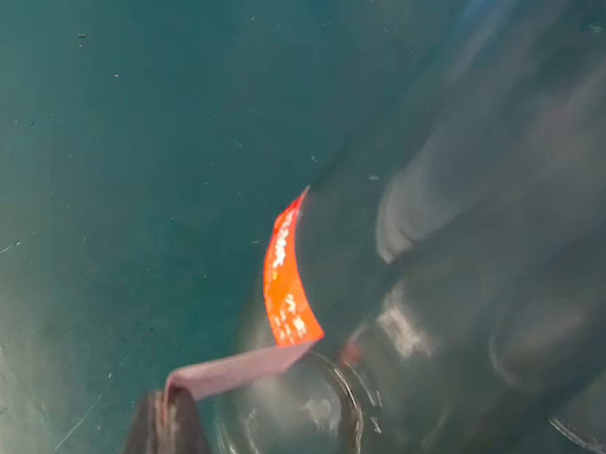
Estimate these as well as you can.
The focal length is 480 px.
Of the spot at (576, 435) and the spot at (15, 416), the more distant from the viewpoint is the spot at (576, 435).
Behind the spot at (117, 393), at a greater camera distance, sits the spot at (22, 65), by nine centimetres.
Looking through the camera, the spot at (88, 89) is about thirty-five centimetres away.
For the spot at (135, 65) versus the spot at (108, 357), the deeper object is the spot at (135, 65).
